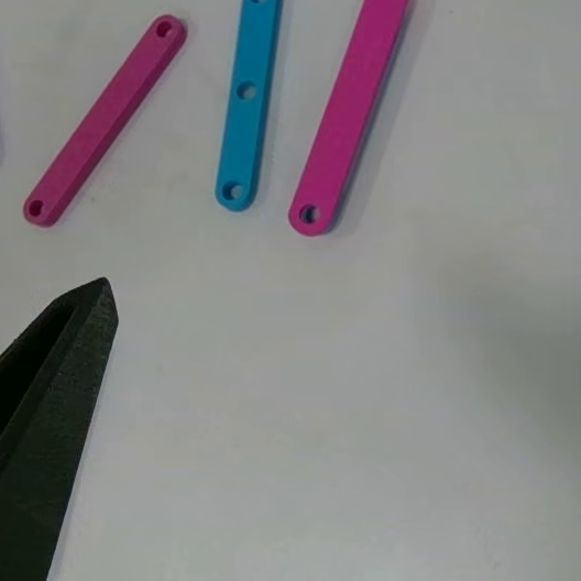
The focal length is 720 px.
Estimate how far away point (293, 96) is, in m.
0.345
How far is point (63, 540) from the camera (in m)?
0.334
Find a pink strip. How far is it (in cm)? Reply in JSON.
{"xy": [161, 41], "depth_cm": 36.2}
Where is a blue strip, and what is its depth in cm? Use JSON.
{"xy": [239, 167], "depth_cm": 33.7}
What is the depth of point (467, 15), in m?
0.327
